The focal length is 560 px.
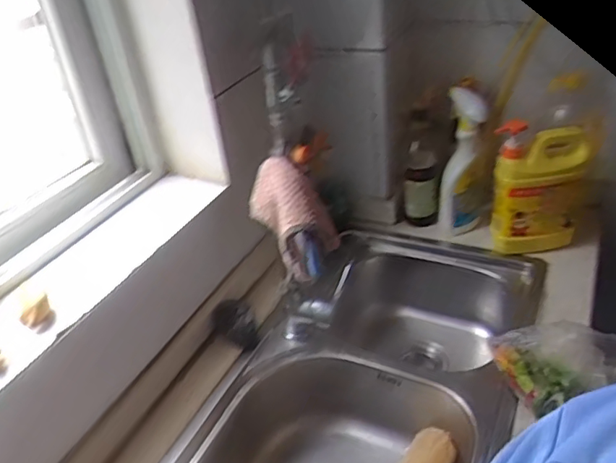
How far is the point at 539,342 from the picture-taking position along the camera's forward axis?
0.80 m

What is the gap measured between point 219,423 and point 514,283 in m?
0.58

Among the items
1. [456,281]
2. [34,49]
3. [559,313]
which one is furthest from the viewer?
[456,281]

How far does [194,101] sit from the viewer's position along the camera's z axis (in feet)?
2.96

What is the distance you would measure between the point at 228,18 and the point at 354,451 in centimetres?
84.1

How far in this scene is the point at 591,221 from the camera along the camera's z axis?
1.01 metres

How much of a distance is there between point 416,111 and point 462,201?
0.20 meters

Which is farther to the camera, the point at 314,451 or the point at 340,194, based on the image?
the point at 340,194

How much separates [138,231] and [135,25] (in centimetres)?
38.2

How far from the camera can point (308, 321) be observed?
911 millimetres

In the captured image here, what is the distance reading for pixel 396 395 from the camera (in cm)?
90.7

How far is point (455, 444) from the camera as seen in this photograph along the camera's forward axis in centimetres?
86.6

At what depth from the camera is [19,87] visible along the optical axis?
3.044ft

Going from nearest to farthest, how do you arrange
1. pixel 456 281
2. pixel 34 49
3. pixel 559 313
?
1. pixel 34 49
2. pixel 559 313
3. pixel 456 281

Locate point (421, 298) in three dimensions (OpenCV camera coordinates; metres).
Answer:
(0.238, 0.141, 1.169)

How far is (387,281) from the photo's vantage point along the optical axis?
114.2 centimetres

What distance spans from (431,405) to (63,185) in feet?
2.31

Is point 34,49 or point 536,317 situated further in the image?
point 536,317

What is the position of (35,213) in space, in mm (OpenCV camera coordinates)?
(-453, -29, 923)

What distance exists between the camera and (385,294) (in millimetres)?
1173

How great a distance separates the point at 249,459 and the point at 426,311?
472 mm

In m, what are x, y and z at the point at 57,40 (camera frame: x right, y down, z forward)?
(-0.387, -0.295, 0.859)
